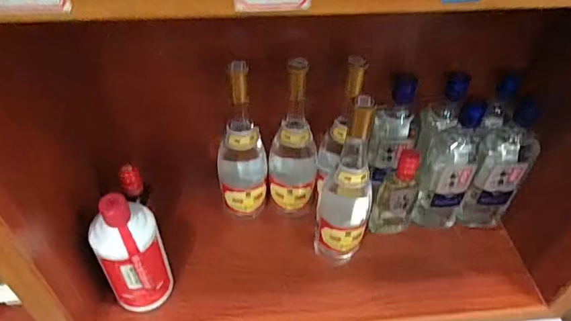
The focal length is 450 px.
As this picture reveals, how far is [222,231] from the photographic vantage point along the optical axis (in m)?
0.72

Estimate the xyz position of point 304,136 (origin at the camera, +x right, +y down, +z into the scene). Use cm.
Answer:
(2.7, -3.3, 62.0)

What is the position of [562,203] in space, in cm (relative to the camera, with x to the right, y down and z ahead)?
(36.6, 5.6, 58.9)

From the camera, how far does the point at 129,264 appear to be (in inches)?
20.30

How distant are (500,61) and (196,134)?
0.45 m

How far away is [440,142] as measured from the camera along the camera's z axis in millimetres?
617

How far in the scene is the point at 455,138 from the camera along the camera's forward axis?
610mm

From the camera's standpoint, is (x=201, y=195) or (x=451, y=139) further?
(x=201, y=195)

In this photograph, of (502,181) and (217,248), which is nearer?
(502,181)

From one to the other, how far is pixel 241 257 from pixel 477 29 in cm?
48.6

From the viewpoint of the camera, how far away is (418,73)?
68.3 cm

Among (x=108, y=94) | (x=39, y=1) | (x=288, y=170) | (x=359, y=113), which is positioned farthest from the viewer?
(x=288, y=170)

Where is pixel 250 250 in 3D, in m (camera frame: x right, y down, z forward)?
(-0.057, 0.144, 0.718)

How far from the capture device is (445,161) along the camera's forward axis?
24.43 inches

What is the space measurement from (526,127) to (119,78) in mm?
559

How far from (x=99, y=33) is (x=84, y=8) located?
32.4cm

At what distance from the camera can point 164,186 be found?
28.79 inches

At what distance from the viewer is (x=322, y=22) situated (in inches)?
23.43

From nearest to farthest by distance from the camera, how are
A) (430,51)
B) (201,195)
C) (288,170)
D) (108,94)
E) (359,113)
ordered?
(359,113) < (108,94) < (430,51) < (201,195) < (288,170)

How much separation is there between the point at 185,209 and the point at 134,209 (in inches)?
7.73

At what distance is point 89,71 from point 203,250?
0.31 meters

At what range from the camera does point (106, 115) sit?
58.9cm
